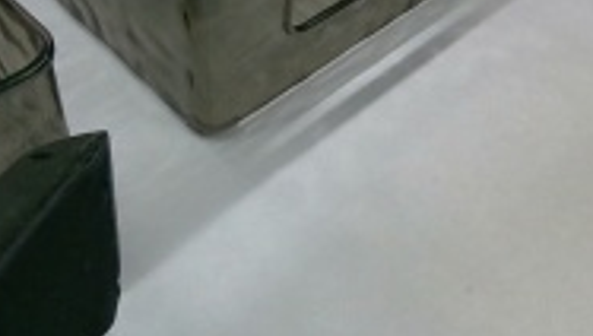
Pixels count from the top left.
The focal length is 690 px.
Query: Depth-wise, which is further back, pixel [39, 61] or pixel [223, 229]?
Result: Pixel [223, 229]
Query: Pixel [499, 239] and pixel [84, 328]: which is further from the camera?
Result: Pixel [499, 239]
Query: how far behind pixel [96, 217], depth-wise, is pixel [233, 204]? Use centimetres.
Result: 14.1 centimetres
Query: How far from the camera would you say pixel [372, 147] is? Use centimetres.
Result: 24.9 centimetres
